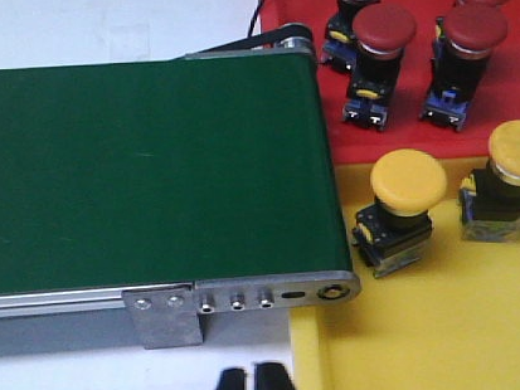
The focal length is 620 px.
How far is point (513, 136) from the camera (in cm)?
32.7
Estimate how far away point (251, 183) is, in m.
0.321
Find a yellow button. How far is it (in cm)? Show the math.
Position in the image: (409, 183)
Endpoints: (384, 156), (434, 206)
Apparent span = sqrt((434 - 384)^2 + (206 - 156)^2) = 71 px
Real span ≈ 3.6 cm
Distance from the camera = focal length * real span / apparent span = 620 * 3.6 / 71 = 31.4 cm
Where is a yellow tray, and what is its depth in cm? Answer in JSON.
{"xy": [485, 379], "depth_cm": 33.6}
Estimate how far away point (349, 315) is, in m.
0.356
